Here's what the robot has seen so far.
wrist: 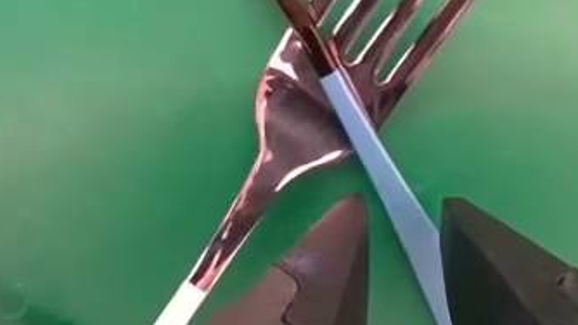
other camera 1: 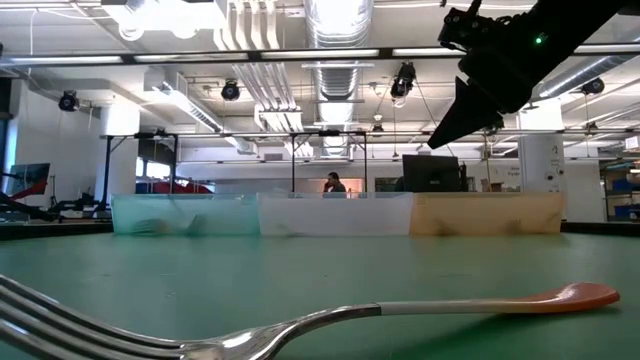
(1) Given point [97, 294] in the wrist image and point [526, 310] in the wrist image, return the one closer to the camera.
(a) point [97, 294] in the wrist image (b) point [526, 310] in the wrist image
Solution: b
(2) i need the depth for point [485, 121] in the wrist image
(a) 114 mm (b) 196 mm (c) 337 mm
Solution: a
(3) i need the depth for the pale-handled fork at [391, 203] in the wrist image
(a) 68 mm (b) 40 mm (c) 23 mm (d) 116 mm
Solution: d
